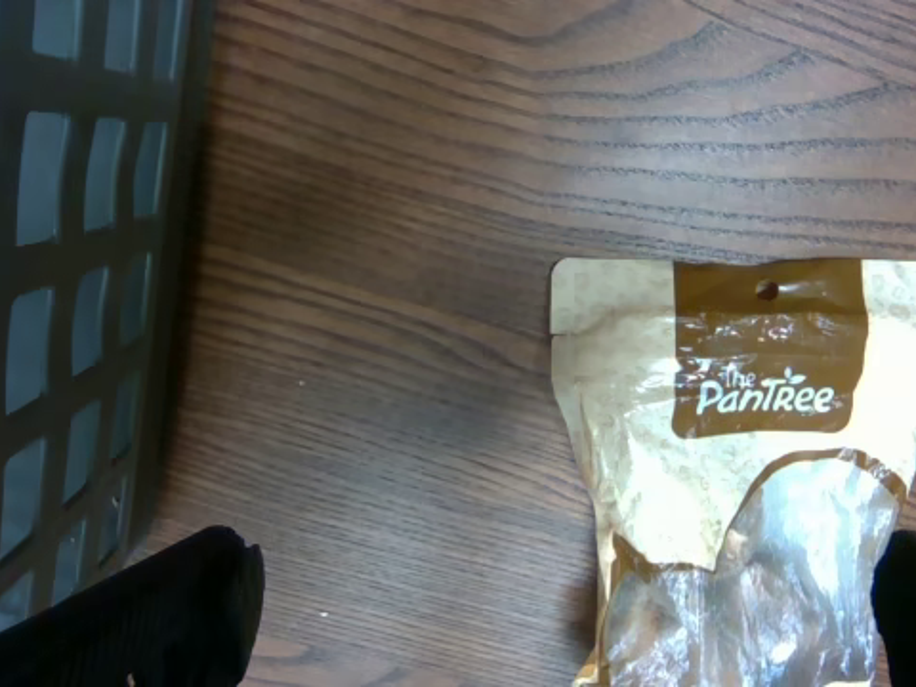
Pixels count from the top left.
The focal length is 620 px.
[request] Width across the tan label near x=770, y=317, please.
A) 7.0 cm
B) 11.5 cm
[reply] A) 7.0 cm
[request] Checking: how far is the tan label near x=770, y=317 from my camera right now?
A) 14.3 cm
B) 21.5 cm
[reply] B) 21.5 cm
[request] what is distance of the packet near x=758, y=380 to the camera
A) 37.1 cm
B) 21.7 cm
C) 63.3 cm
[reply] B) 21.7 cm
